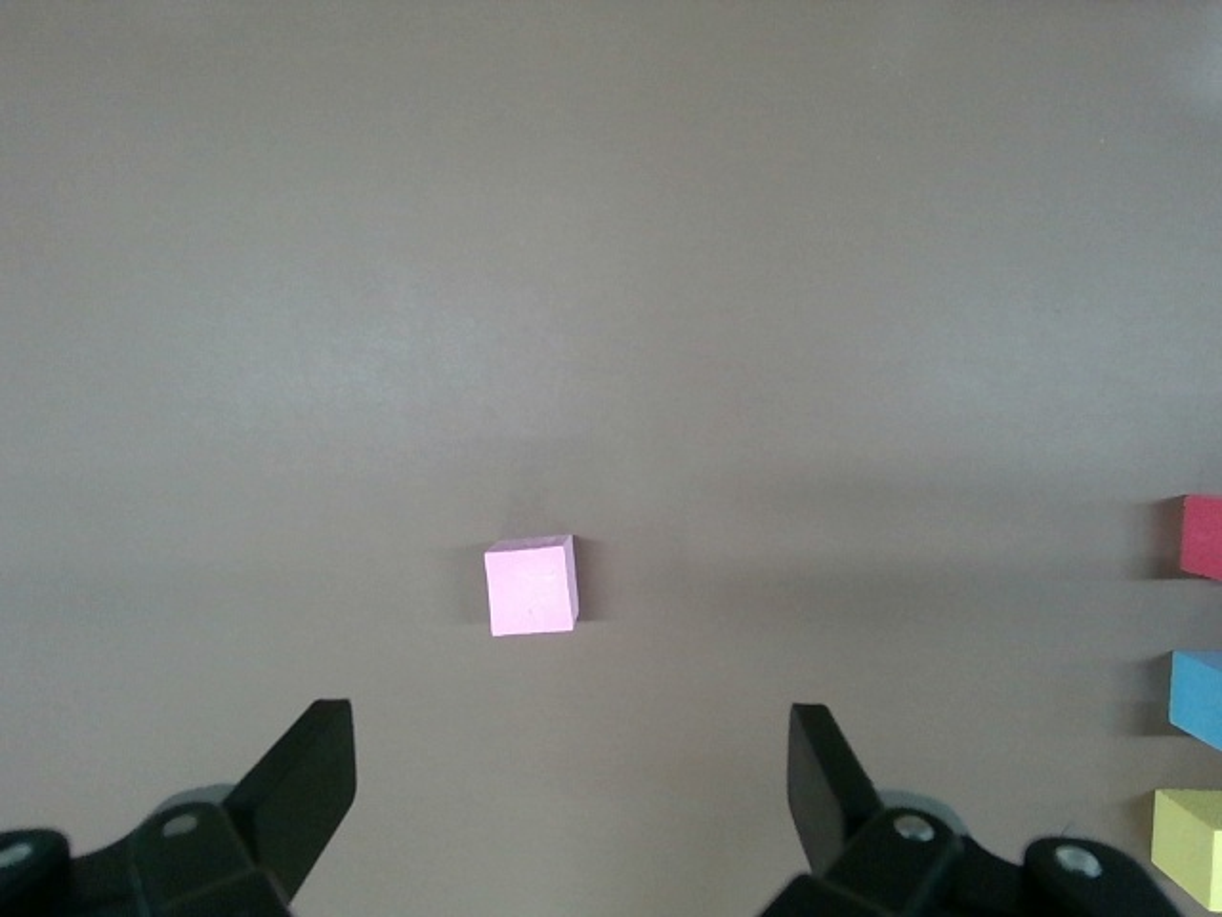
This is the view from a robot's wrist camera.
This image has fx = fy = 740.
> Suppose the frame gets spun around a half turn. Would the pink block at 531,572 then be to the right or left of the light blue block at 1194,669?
right
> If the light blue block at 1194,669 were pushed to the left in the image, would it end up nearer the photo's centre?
yes
